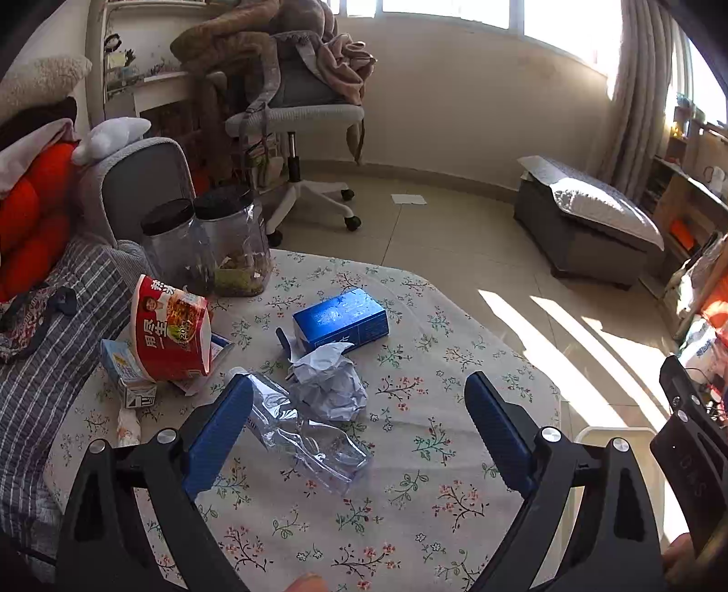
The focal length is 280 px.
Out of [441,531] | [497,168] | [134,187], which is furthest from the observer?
[497,168]

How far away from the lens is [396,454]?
0.246 m

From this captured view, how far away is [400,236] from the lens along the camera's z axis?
108.0 centimetres

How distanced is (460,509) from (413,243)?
3.087ft

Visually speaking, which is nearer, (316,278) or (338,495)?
(338,495)

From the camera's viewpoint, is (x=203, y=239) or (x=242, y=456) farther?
(x=203, y=239)

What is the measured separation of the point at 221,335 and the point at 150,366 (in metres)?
0.125

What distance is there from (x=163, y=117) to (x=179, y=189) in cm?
95.7

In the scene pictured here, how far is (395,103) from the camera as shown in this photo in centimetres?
131.7

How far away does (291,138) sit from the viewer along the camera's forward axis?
97.0 cm

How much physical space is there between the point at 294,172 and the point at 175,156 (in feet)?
2.317

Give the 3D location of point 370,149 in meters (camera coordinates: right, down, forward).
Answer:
(0.043, -0.885, 1.541)

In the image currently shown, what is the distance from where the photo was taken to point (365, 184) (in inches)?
59.34

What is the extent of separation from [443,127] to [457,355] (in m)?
1.461

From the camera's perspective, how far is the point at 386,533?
185 millimetres

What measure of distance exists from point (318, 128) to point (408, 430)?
89.5cm

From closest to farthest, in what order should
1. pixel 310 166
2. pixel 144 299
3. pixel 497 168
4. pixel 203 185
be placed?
pixel 144 299, pixel 203 185, pixel 497 168, pixel 310 166

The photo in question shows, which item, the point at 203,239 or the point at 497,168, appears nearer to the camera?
the point at 203,239

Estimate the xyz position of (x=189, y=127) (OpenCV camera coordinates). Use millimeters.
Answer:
(-881, -866, 1040)

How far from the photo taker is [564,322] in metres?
0.752

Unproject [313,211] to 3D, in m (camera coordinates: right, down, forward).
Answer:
(-0.229, -0.380, 1.221)

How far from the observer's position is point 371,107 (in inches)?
53.66

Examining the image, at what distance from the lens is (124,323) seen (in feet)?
1.155
